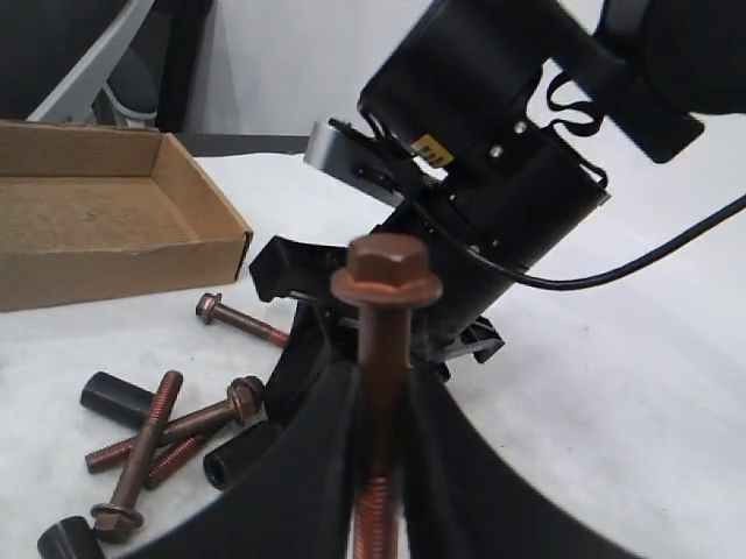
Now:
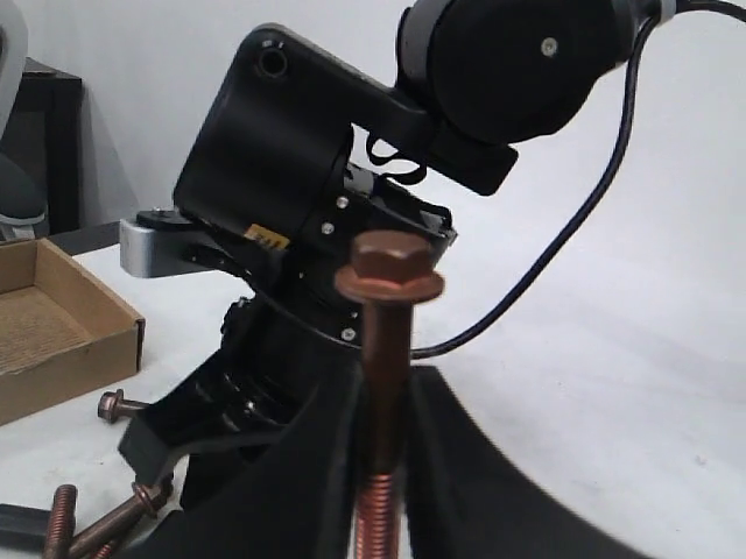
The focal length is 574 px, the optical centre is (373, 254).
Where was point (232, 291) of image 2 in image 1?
[328, 227]
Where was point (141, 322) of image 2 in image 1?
[249, 234]
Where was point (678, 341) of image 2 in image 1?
out of view
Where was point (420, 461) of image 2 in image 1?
on the gripper
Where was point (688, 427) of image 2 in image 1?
out of view
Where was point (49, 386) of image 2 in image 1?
[157, 274]
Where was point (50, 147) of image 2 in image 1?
[171, 50]
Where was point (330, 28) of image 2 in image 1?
out of view
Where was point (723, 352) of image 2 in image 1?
out of view
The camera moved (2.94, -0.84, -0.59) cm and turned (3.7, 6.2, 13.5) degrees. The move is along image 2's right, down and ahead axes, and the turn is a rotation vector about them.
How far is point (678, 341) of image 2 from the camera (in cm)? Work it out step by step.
Match in image 1: out of view, so can't triangulate
Estimated depth ≈ 53.9 cm
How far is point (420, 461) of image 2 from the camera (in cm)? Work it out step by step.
Match in image 1: it moves with the camera, so can't triangulate
Estimated depth ≈ 9.2 cm
